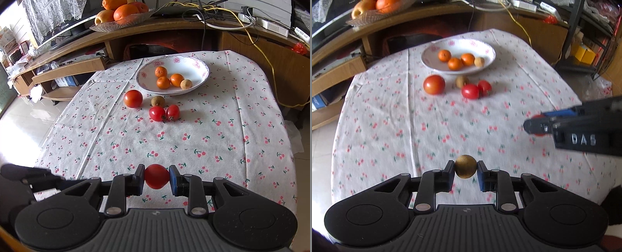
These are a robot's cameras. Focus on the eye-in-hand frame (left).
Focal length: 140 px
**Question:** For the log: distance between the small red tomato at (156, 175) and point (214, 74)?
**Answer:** My estimate is 339mm.

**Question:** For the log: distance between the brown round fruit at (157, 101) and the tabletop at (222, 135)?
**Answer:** My estimate is 147mm.

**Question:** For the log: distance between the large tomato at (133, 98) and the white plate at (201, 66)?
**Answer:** My estimate is 200mm.

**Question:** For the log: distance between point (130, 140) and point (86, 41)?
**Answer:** My estimate is 432mm.

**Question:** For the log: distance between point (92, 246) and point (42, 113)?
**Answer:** My estimate is 1503mm.

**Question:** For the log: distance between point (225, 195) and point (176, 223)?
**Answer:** My estimate is 33mm.

